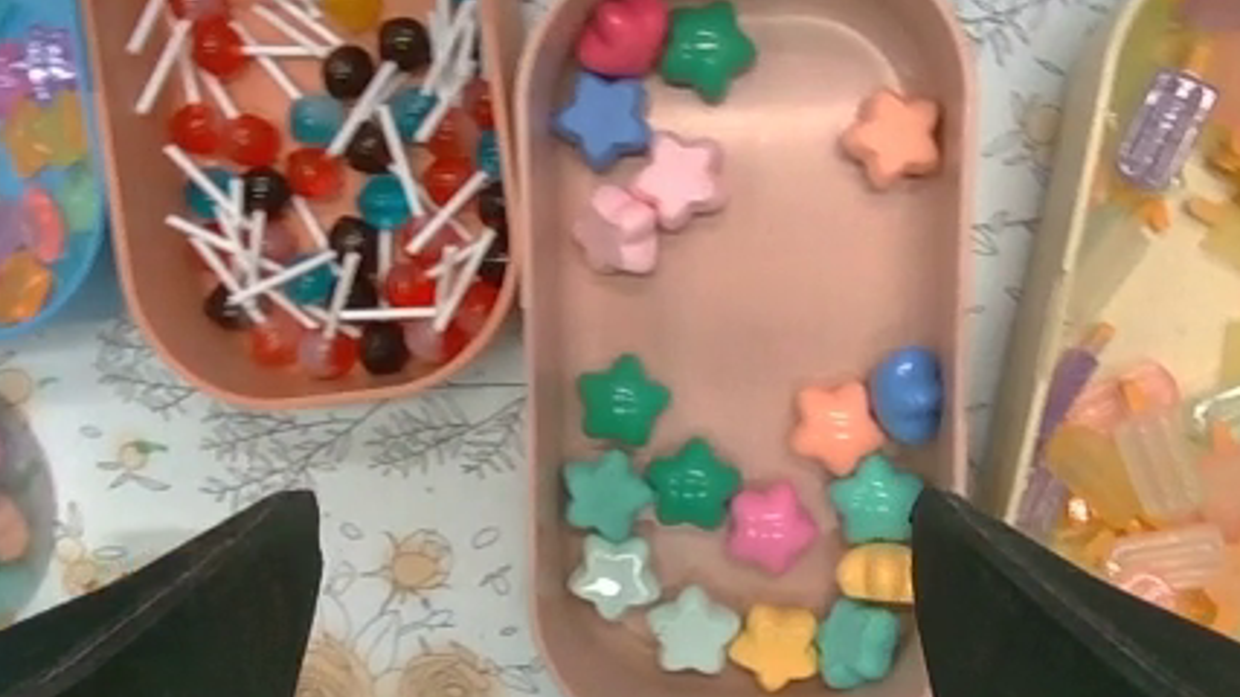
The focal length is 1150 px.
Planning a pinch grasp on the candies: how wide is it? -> Approx. 22 mm
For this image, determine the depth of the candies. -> Approx. 292 mm
